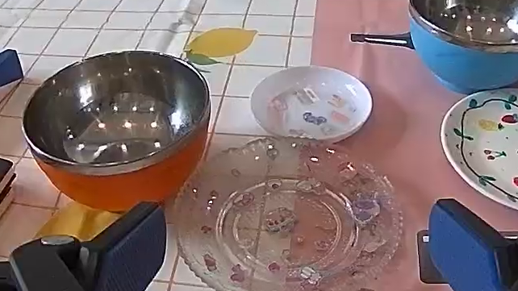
**Question:** Which way across the photo must the orange steel-lined bowl at 117,130 be dragged so that it reaches the small white plate at 312,105? Answer right or left.
**Answer:** Right.

**Question:** The small white plate at 312,105 narrower than 220mm?
**Answer:** Yes.

